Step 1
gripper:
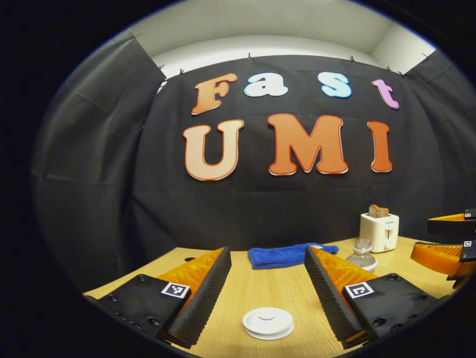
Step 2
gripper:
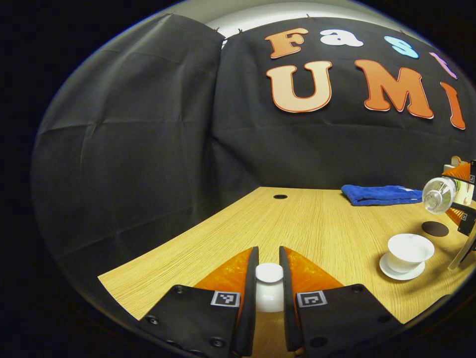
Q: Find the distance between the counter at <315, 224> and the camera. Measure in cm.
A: 37.2 cm.
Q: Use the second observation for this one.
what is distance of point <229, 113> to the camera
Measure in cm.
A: 77.9 cm.
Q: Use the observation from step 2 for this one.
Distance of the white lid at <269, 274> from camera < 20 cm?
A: Yes.
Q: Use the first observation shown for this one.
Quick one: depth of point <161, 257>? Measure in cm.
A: 58.2 cm.
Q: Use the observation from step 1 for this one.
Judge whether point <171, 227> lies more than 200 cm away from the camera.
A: No.
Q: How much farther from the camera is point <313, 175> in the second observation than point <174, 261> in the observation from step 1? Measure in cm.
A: 10.6 cm.
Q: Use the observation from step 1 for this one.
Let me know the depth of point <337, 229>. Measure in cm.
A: 58.7 cm.
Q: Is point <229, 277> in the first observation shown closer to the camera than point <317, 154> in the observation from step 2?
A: Yes.
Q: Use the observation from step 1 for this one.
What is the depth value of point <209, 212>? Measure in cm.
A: 74.3 cm.
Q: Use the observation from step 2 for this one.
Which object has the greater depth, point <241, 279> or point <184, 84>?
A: Point <184, 84>.
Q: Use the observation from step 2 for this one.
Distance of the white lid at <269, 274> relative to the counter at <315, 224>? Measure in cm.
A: 33.8 cm.
